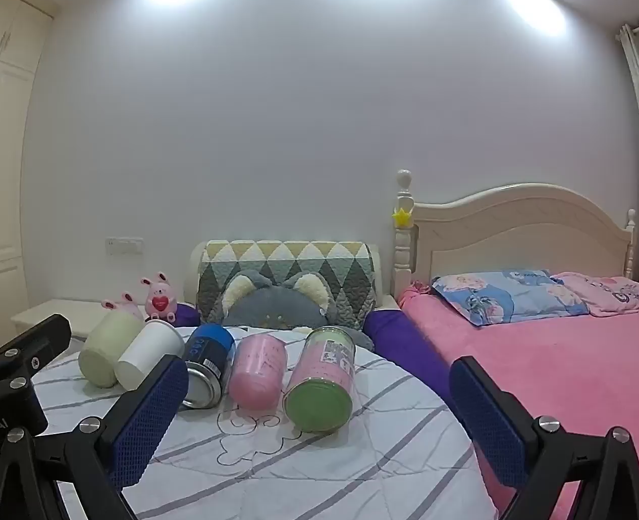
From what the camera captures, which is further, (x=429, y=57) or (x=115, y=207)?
(x=115, y=207)

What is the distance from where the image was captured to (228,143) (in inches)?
47.67

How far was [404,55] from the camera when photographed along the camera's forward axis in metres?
1.133

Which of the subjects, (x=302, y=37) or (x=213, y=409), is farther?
(x=302, y=37)

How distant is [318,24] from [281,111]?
0.472 metres

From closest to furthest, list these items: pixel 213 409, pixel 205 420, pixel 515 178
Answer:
pixel 205 420 < pixel 213 409 < pixel 515 178

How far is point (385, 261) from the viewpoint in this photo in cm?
129.7

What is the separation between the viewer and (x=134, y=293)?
133.6cm

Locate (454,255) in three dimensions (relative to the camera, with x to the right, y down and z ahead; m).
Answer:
(0.582, -0.022, 1.260)

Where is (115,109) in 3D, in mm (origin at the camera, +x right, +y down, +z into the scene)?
(-996, -749, 1158)

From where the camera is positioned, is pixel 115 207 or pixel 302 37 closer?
pixel 302 37

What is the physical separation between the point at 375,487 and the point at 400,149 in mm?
1242

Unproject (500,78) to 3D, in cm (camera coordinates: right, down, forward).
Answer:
(88.0, -89.2, 113.9)

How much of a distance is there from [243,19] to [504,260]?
64.95 inches

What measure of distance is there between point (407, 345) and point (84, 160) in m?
1.669

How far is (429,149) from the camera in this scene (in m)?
1.217

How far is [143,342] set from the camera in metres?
0.325

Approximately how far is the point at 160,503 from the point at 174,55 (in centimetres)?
159.1

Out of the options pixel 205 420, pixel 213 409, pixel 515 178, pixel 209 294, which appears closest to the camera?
pixel 205 420

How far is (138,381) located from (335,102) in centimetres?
121.9

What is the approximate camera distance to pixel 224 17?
42.68 inches

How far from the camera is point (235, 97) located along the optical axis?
117.0cm

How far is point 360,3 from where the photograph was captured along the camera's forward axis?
1077 millimetres
